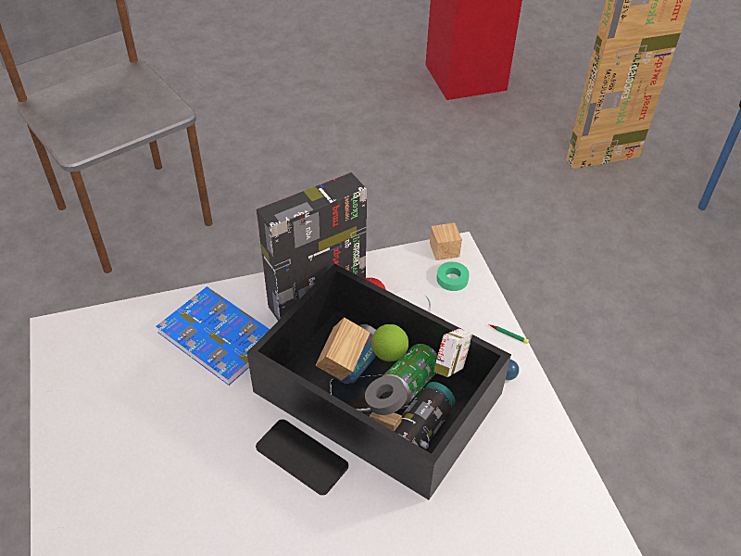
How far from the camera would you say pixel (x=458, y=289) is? About 1.64 metres.
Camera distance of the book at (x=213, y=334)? Looks like 1.53 metres.
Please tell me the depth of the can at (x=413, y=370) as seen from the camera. Depth: 1.40 metres.
